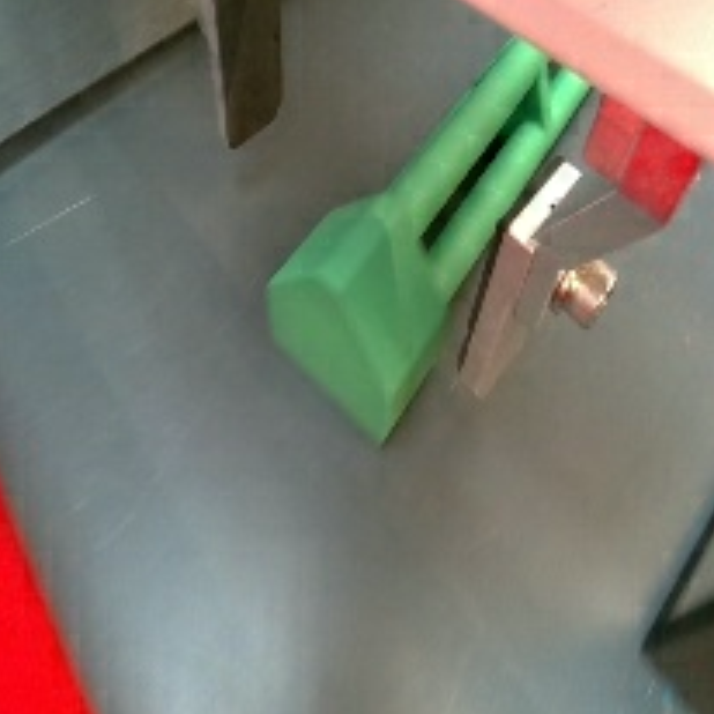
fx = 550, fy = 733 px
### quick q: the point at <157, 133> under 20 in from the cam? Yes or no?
Yes.

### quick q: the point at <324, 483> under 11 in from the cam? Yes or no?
Yes.

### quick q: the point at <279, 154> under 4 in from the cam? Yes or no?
No.

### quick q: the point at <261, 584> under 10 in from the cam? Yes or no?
Yes.

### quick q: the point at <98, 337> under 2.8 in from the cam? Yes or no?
No.

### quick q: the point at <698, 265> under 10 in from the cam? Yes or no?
Yes.

